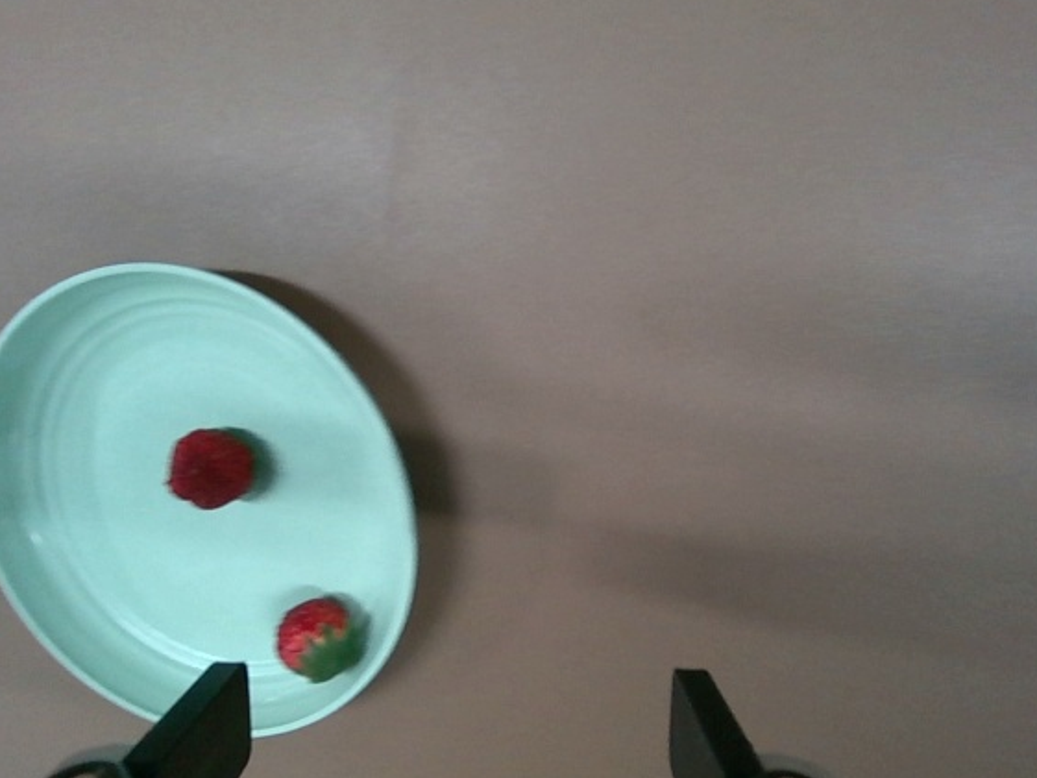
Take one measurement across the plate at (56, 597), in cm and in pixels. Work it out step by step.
Physical span ≈ 19.7 cm
Edges: (36, 299), (347, 703)
Span in pixels = √((347 - 36)² + (703 - 299)²) = 510 px
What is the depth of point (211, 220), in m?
0.276
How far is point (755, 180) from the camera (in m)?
0.233
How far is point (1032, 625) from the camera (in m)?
0.250
